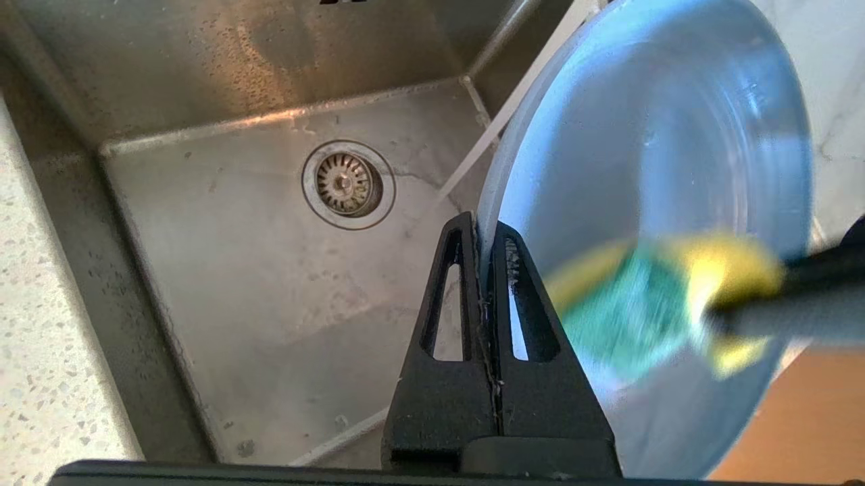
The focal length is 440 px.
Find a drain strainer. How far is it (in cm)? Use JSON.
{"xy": [349, 190], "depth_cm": 54.2}
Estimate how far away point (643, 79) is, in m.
0.185
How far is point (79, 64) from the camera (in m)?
0.344
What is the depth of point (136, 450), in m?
0.228
